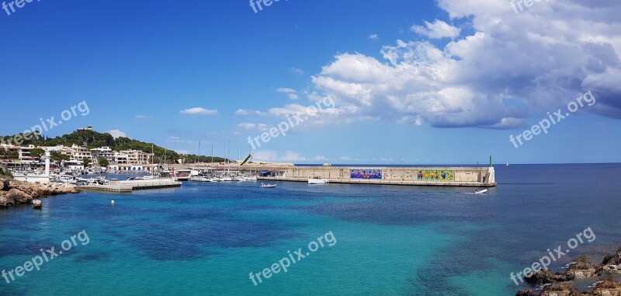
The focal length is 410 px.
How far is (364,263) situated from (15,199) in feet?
159

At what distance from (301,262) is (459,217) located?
1040 inches

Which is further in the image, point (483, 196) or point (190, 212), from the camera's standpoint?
point (483, 196)

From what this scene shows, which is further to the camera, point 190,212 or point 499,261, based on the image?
point 190,212

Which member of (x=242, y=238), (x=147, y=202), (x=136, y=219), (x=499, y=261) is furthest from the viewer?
(x=147, y=202)

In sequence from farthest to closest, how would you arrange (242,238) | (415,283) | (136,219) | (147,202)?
(147,202), (136,219), (242,238), (415,283)

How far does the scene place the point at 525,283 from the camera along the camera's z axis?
23500 mm

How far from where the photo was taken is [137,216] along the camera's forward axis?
47.7m

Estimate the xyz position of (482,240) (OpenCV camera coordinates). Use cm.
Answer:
(1437, 772, 3456)

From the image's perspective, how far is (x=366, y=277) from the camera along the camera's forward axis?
24422 mm

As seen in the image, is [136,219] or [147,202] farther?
[147,202]

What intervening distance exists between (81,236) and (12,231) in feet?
24.0

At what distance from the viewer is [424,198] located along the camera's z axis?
69.4 m

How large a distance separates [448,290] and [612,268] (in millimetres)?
10591

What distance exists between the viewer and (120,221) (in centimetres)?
4372

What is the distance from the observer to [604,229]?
131 ft

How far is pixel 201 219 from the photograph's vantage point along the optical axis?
46344mm

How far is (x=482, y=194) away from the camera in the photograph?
76062mm

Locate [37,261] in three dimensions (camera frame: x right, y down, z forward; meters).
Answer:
(-17.74, 7.37, 26.89)

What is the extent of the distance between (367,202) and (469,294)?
141 ft

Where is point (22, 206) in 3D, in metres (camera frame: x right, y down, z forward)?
(-36.80, 7.43, 52.78)

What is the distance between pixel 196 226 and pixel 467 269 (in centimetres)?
2636

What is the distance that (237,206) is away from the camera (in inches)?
2368
